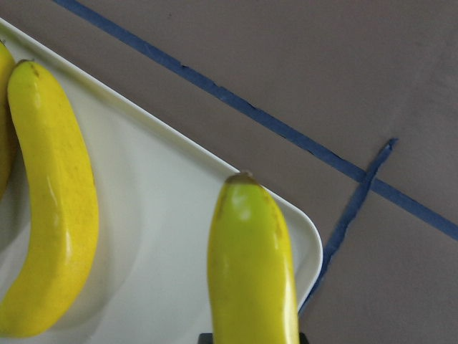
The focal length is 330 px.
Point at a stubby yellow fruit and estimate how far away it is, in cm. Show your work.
Location: (51, 279)
Endpoints: (47, 329), (55, 79)
Span in pixels = √((55 - 47)² + (329 - 79)²) = 250 px
True span ≈ 17.3 cm
Depth = focal length × true span / span in pixels = 330 × 17.3 / 250 = 22.8 cm
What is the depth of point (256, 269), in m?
0.128
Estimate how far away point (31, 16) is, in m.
0.269
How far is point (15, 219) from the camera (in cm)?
24.8
